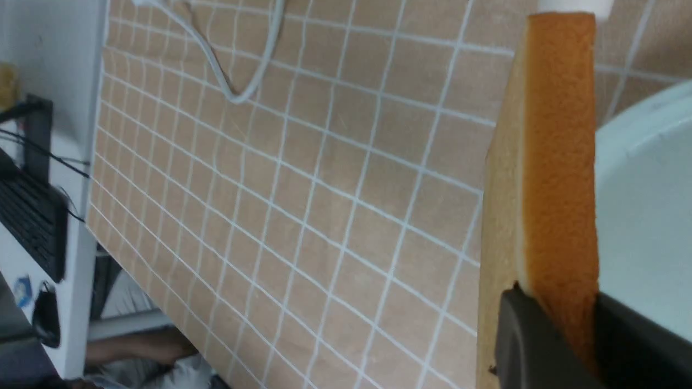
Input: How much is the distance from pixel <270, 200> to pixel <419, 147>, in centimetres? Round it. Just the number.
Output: 17
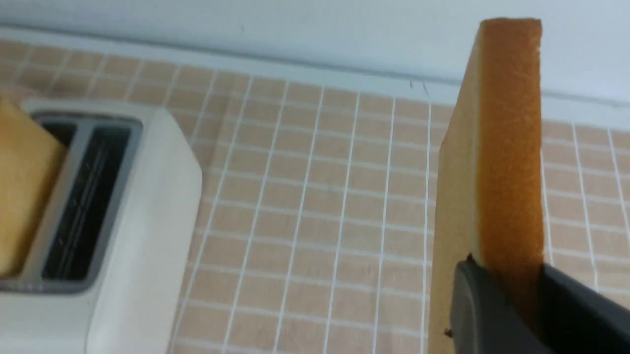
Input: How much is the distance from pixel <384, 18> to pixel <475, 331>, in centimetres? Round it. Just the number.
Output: 52
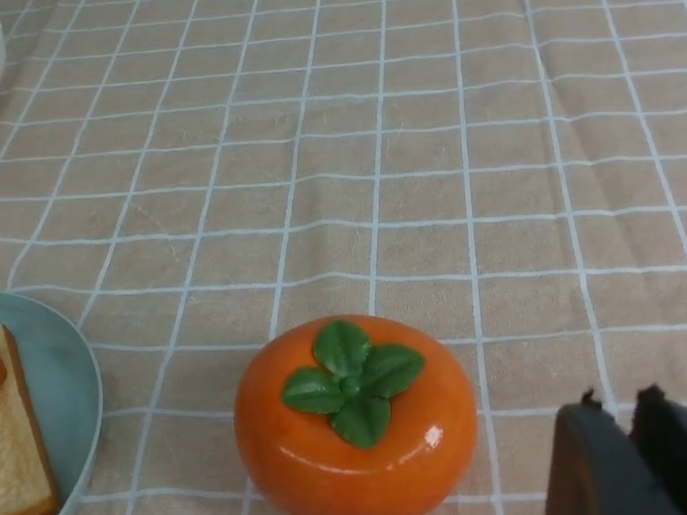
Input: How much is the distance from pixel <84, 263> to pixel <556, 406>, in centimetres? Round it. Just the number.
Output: 25
